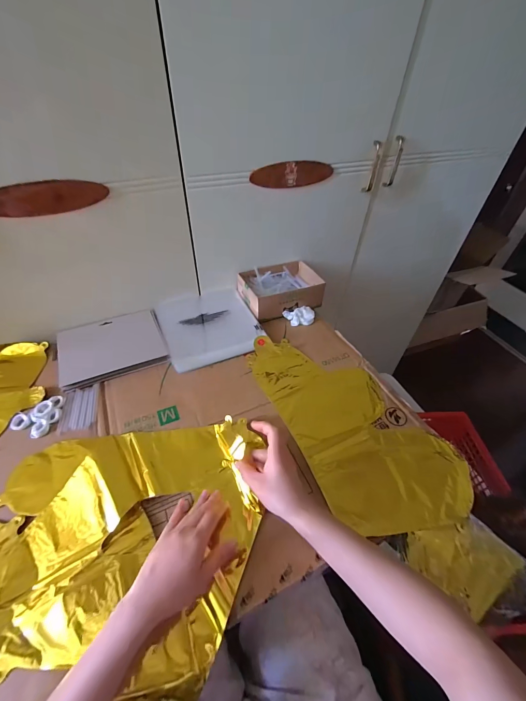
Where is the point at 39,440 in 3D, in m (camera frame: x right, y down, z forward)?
(-0.357, 0.144, 0.471)

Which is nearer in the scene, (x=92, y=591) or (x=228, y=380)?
(x=92, y=591)

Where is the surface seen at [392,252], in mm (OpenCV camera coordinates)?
(636, -481, 1452)

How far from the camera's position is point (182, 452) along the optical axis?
0.47 meters

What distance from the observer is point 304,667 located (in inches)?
16.03

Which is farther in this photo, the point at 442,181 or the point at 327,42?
the point at 442,181

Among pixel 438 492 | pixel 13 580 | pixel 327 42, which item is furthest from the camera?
pixel 327 42

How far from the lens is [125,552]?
371mm

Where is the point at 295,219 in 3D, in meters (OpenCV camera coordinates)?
(0.087, -0.347, 0.778)

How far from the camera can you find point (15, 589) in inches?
13.48

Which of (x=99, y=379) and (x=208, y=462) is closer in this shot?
(x=208, y=462)

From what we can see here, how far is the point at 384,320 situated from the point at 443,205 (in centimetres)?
54.8

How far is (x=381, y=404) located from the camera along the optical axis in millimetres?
553

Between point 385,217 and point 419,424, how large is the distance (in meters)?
1.26

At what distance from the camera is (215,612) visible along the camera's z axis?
34.0 centimetres

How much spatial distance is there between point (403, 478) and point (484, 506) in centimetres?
36.8

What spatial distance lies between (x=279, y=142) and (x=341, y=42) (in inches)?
7.69

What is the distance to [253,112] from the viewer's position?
0.63 metres

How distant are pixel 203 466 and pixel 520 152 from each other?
2195mm

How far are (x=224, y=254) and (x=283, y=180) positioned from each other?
0.22 m

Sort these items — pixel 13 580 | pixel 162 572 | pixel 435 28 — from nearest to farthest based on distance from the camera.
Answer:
pixel 162 572
pixel 13 580
pixel 435 28

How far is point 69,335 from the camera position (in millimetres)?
617

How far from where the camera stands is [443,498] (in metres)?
0.44
